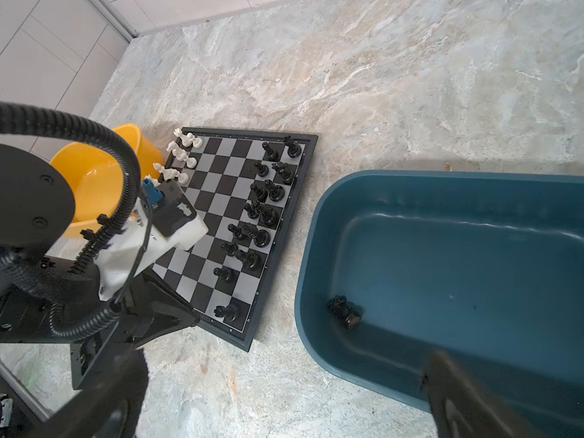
Measured from the gripper's fingertips, the farther of the black pawn located at <271, 152> and the dark teal tray located at <537, 274> is the black pawn.
direction to move the board located at <218, 191> to reach the dark teal tray located at <537, 274>, left or right: right
Pushing the board located at <218, 191> to the dark teal tray located at <537, 274> moves it, in depth from the camera, closer
Considering only the image's vertical axis, the way the dark teal tray located at <537, 274> lies from the board located at <218, 191> is down.
